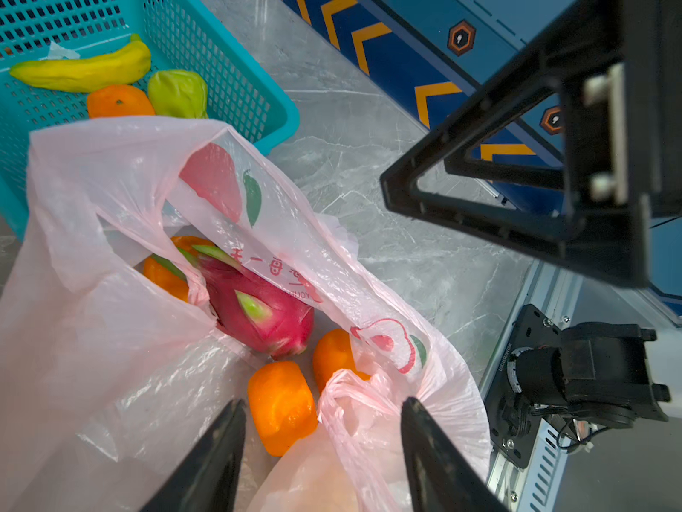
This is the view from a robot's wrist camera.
[INFO] the surface at <145, 42> vs the surface at <65, 245> nearer: the surface at <65, 245>
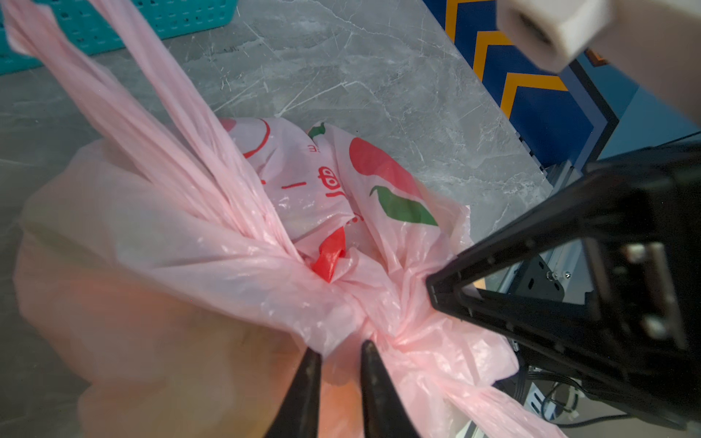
[INFO] the surface at <393, 132> vs the surface at <556, 177> nearer: the surface at <393, 132>
